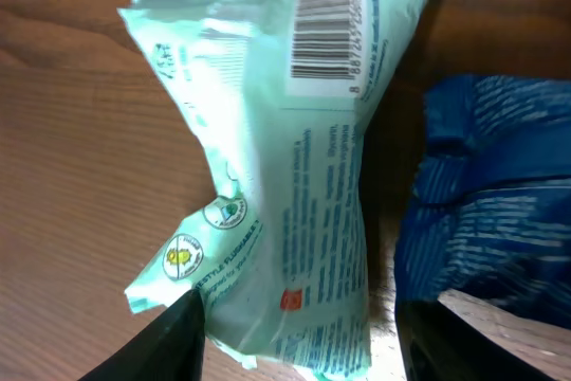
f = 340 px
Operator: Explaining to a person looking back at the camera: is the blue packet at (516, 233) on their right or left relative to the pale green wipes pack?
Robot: Left
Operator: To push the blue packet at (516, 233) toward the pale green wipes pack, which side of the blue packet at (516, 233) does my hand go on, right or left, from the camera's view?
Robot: Right
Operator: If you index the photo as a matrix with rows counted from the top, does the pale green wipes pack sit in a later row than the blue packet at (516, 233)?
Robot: No
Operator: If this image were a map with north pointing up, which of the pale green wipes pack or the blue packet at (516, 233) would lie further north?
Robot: The pale green wipes pack
